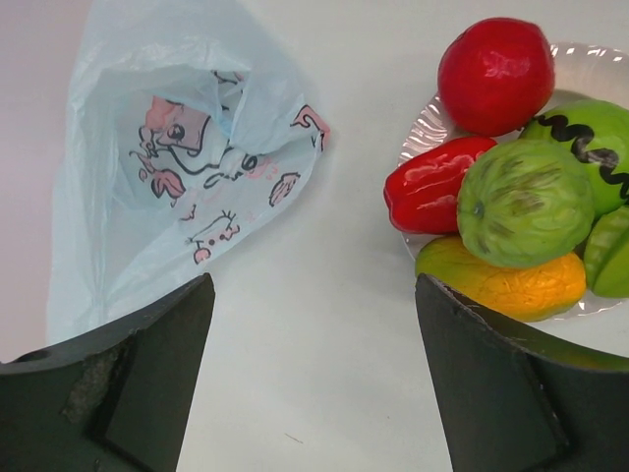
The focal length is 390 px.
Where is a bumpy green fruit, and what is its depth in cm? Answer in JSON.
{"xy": [525, 211], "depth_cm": 19.0}
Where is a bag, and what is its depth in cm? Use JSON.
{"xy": [195, 138], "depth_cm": 49.5}
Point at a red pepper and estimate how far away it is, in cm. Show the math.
Location: (423, 189)
Edge pixels: (409, 232), (450, 141)
Size in pixels = √((450 − 409)² + (232 − 141)²) = 100 px
Actual size ≈ 7.2 cm
Distance from the camera = focal length × actual size / size in pixels = 390 × 7.2 / 100 = 28.1 cm
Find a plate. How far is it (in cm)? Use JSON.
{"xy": [591, 71], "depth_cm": 27.5}
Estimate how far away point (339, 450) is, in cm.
40.8
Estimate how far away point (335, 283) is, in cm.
41.0
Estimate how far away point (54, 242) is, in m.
0.450
